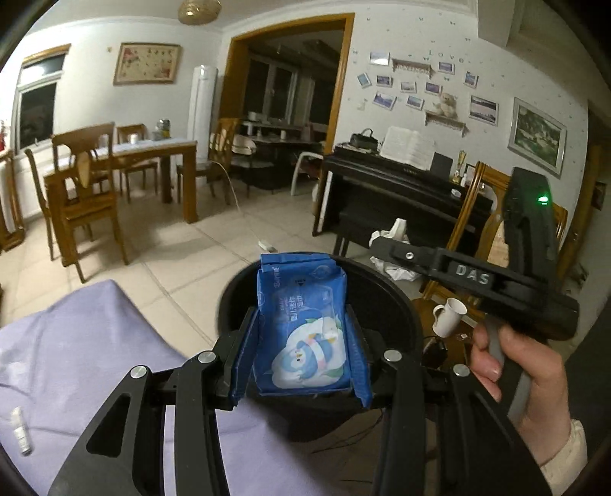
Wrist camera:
blue tissue pack in view: Yes.
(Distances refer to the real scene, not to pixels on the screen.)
point (431, 378) / point (105, 248) distance: 215.2 cm.
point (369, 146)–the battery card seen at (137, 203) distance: Battery card not visible.
black bin in frame: Yes.
